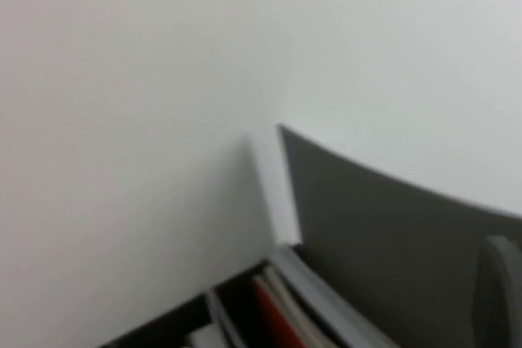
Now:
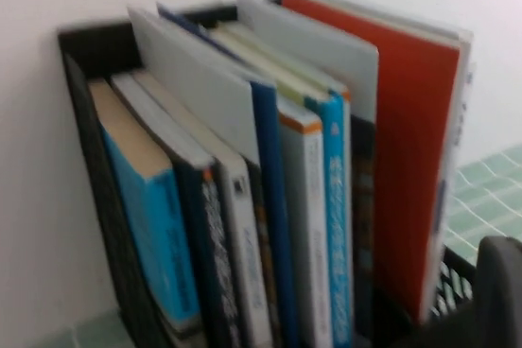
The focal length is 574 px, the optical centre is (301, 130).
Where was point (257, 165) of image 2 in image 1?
out of view
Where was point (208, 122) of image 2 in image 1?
out of view
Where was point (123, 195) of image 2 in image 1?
out of view
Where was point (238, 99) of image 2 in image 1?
out of view
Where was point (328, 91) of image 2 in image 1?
out of view
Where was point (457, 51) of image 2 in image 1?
out of view
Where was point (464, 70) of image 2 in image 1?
out of view
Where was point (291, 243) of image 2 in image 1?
out of view
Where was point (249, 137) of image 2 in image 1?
out of view
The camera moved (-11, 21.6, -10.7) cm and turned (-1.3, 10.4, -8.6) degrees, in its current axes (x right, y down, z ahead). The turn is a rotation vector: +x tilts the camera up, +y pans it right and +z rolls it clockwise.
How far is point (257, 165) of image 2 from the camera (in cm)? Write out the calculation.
Same point in image 1: out of view, so can't triangulate
Depth ≈ 34.7 cm
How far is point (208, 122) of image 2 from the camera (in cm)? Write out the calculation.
Same point in image 1: out of view, so can't triangulate
Depth ≈ 38.5 cm
